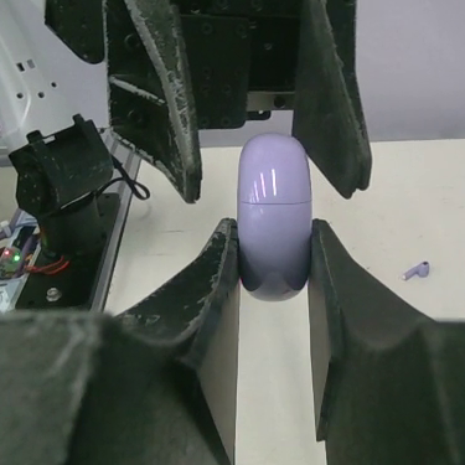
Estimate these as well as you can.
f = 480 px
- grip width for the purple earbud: 0.8 inches
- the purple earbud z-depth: 4.7 inches
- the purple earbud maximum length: 1.8 inches
